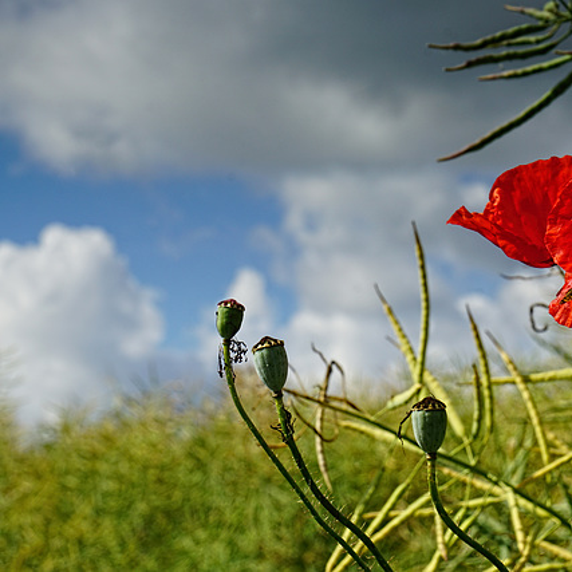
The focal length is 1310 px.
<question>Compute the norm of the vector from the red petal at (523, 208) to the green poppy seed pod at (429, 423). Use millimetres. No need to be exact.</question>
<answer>Approx. 95 mm</answer>
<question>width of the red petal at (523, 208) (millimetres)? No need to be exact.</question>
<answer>Approx. 36 mm</answer>
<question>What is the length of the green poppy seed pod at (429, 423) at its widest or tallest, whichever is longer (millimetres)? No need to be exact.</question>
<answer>Approx. 16 mm</answer>
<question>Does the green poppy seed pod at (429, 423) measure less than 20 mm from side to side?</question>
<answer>Yes</answer>
